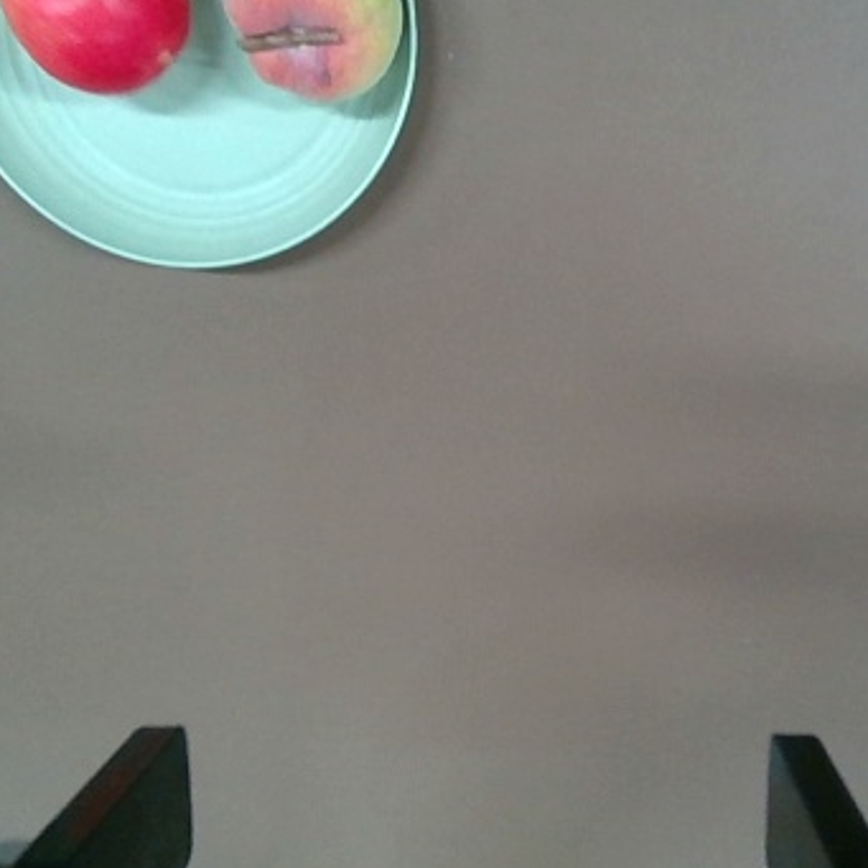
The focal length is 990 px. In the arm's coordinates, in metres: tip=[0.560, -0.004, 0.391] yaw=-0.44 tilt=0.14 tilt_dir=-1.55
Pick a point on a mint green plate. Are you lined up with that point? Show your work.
Mint green plate: at (210, 169)
Spot straight below the gripper: (482, 344)
Offset right in the picture ≈ -0.135 m
Offset up in the picture ≈ 0.094 m
Picture right, in the arm's axes = (cos(yaw), sin(yaw)) = (cos(-0.44), sin(-0.44)) = (0.905, -0.426)
Picture up, in the arm's axes = (-sin(yaw), cos(yaw)) = (0.426, 0.905)
Move = offset right · picture right + offset up · picture up = -0.135 · (0.905, -0.426) + 0.094 · (0.426, 0.905) = (-0.082, 0.143) m
Target = tip + move = (0.560, -0.004) + (-0.082, 0.143) = (0.478, 0.139) m
Length of the move = √((-0.082)² + 0.143²) = 0.165 m
Lined up (within 0.02 m)? 0.165 ≥ 0.02, so no
